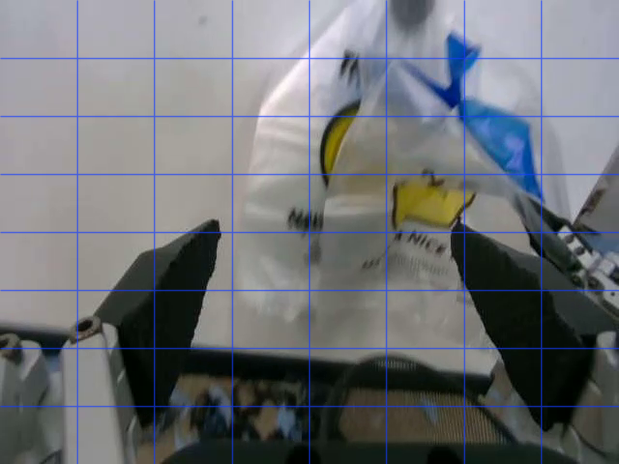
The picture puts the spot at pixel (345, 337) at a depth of 62.4 centimeters.
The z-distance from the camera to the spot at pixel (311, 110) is 39.5 centimeters.
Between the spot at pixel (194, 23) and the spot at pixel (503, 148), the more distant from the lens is the spot at pixel (194, 23).
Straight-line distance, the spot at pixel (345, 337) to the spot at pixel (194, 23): 47.4 centimeters.
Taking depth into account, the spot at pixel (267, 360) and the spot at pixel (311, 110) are 36.7 centimeters apart.
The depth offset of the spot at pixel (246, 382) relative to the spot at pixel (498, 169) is 30.3 centimeters.
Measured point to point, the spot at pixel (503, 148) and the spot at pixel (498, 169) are 1.7 centimeters apart.
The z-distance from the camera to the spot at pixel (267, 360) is 59.7 centimeters.
